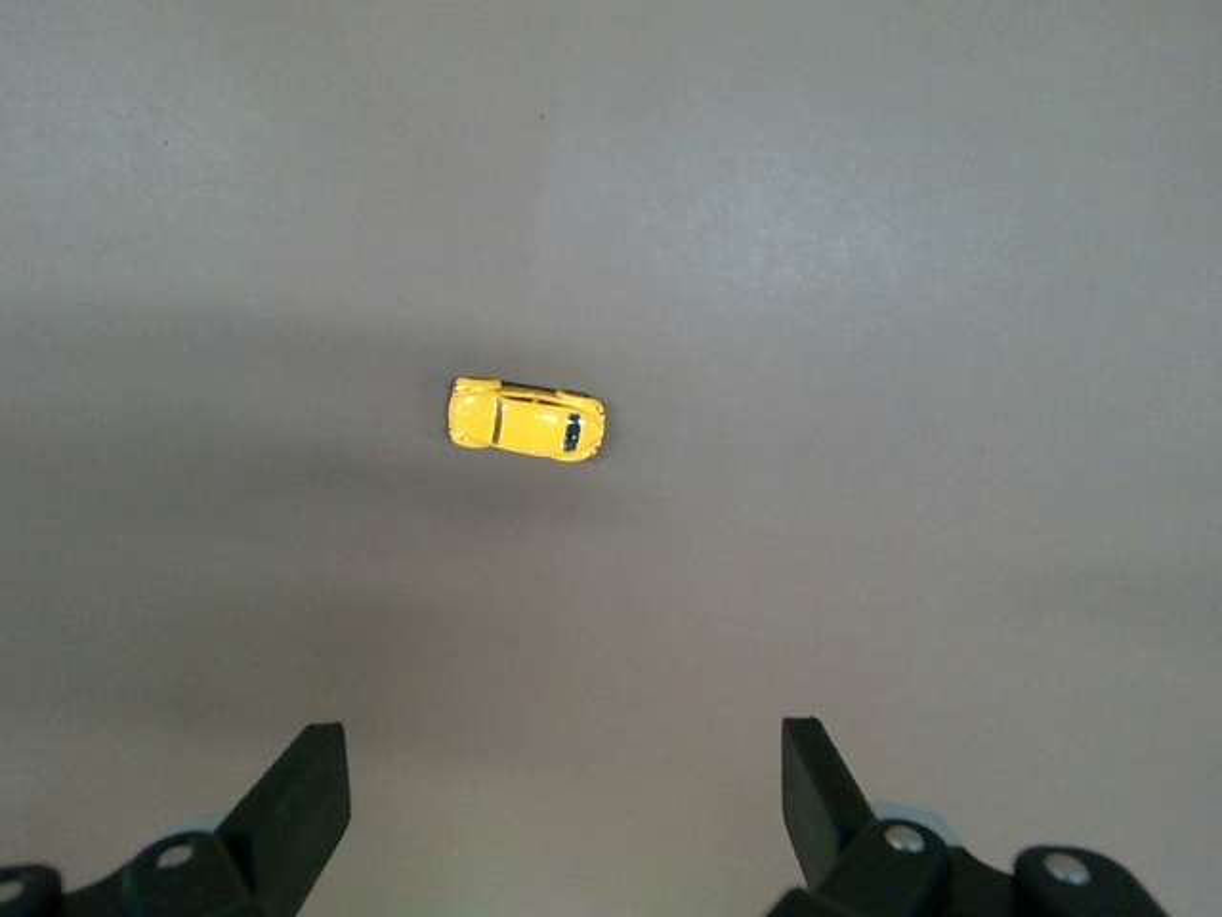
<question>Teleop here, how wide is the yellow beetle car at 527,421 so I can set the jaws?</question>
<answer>44 millimeters.</answer>
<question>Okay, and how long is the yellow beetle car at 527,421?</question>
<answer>106 millimeters.</answer>
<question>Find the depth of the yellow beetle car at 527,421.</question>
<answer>478 millimeters.</answer>
